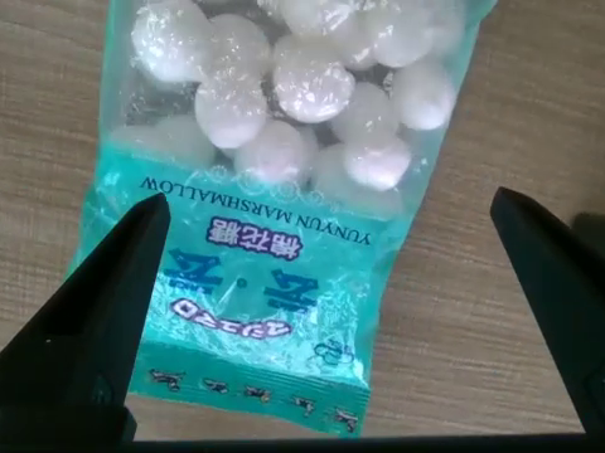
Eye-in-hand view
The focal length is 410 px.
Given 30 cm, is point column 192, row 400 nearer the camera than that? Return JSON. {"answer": true}
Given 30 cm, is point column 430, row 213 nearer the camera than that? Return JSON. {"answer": true}
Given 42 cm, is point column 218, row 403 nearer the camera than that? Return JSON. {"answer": true}
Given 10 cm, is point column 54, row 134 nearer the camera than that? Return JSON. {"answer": false}
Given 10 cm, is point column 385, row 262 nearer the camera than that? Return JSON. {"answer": false}
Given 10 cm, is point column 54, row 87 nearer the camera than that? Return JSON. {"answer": false}
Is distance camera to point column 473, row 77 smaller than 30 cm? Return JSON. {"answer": true}
